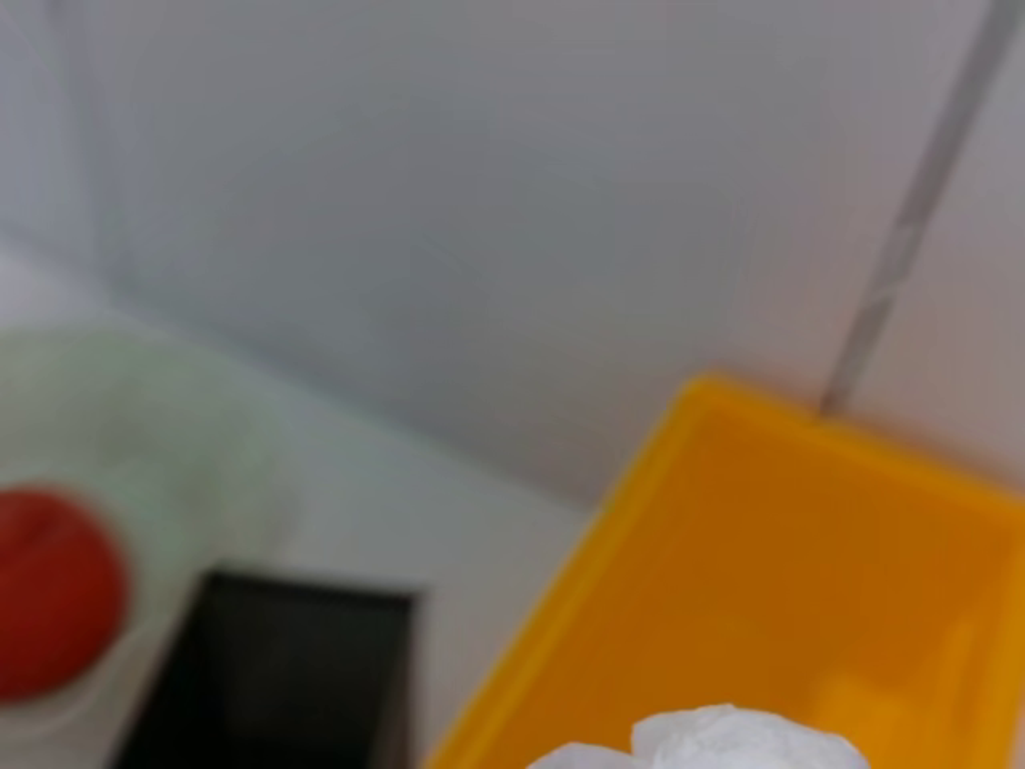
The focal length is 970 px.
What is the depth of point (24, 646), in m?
0.37
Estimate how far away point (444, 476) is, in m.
0.47
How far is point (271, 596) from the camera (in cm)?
31.4
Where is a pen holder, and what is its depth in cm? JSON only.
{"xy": [271, 656], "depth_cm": 33.1}
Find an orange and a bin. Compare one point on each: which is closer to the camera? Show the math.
Orange: pixel (56, 595), depth ≈ 36.7 cm
Bin: pixel (801, 595), depth ≈ 43.3 cm
Comparison: 36.7 < 43.3
Closer: orange
